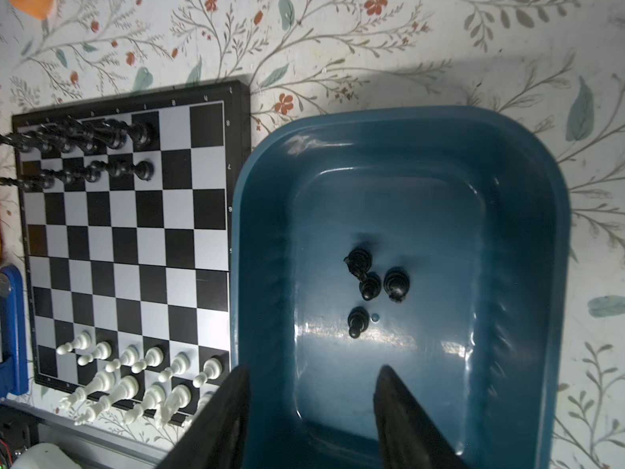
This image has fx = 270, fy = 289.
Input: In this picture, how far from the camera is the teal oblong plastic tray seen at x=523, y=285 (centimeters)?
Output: 13.7 cm
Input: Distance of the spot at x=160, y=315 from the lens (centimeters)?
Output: 24.8 cm
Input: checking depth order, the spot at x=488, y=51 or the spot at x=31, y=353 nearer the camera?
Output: the spot at x=488, y=51
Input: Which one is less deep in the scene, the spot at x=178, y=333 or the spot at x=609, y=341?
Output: the spot at x=609, y=341
